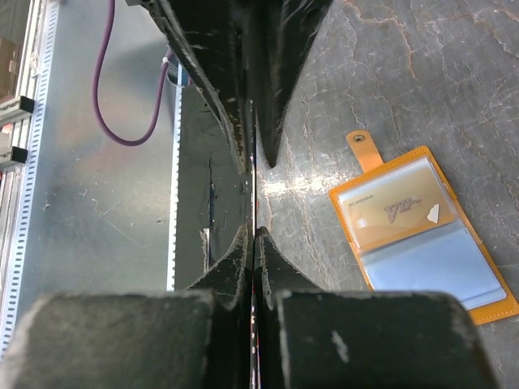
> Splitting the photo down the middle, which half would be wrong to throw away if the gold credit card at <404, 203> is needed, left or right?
right
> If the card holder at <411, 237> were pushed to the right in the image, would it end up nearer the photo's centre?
no
